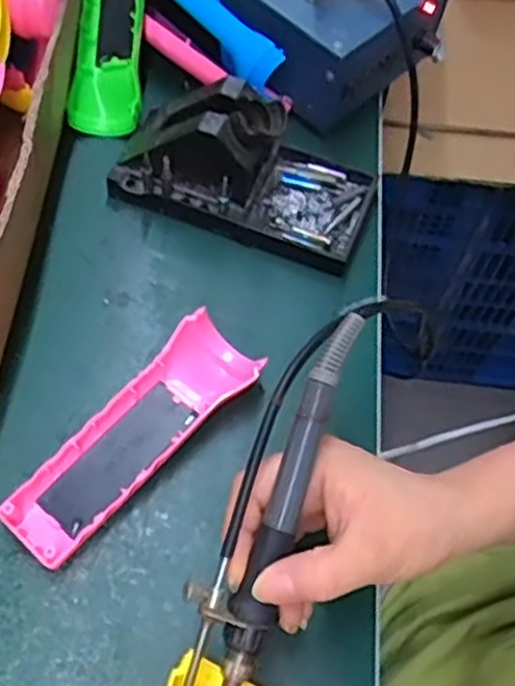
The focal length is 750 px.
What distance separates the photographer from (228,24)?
19.26 inches

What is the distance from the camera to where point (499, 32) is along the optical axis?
0.889m

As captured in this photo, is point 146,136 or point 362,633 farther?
point 146,136

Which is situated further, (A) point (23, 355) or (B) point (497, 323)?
(B) point (497, 323)

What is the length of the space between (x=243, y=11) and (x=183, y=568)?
0.346m

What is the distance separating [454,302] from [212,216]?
0.693 metres

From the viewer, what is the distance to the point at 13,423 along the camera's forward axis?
15.85 inches

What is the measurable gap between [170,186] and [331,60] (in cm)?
12.6

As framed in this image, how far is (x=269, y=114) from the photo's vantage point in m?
0.442

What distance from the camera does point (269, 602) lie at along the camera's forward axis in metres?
0.301

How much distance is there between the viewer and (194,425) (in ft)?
1.273

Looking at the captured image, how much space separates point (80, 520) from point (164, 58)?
0.326 m

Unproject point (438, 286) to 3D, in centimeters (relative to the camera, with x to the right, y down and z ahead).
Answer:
(24.9, -7.8, 105.7)

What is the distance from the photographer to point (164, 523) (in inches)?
15.07

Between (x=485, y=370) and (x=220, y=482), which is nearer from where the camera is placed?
(x=220, y=482)

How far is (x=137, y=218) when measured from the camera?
0.479 metres

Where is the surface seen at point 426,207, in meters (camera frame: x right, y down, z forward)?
(0.199, -0.161, 0.910)

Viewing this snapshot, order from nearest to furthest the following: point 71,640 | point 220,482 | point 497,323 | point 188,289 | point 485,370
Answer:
1. point 71,640
2. point 220,482
3. point 188,289
4. point 497,323
5. point 485,370

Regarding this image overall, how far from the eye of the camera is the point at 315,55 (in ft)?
1.555

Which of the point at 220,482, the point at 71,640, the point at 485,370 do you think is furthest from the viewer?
the point at 485,370

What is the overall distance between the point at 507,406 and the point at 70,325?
3.213 feet

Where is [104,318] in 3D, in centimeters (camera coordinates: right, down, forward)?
(-9.2, -1.5, 44.2)

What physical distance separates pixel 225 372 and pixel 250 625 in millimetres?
160
